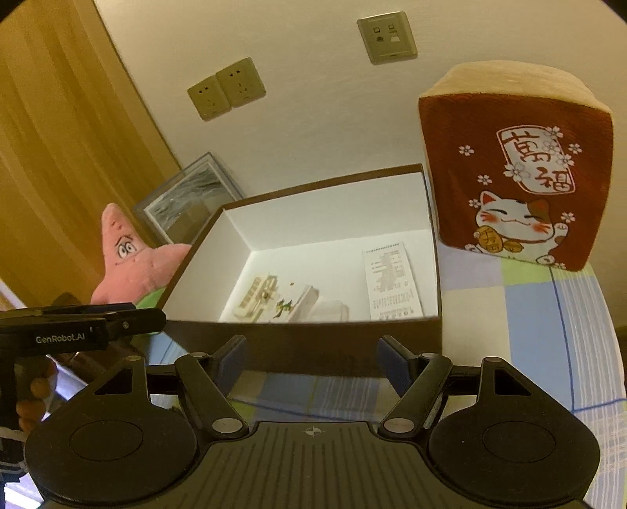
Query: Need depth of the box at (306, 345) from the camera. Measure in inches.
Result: 10.7 in
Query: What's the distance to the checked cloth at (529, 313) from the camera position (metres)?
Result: 0.277 m
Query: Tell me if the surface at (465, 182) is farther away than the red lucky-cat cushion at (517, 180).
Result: Yes
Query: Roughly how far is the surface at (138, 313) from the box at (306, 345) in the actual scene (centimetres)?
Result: 15.3 cm
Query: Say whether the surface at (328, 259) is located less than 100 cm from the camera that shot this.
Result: Yes
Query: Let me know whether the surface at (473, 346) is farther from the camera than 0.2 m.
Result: Yes
